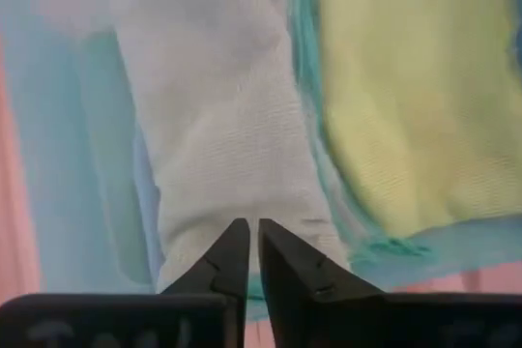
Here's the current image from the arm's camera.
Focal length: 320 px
Prompt: Does the left half of the photo contain more or less of the lime green towel @ (415,126) than the right half?
[a] more
[b] less
Response: b

Prompt: Left or right: which direction should I push the lime green towel @ (415,126) to widen its gap from the photo's centre line?
[a] right
[b] left
Response: a

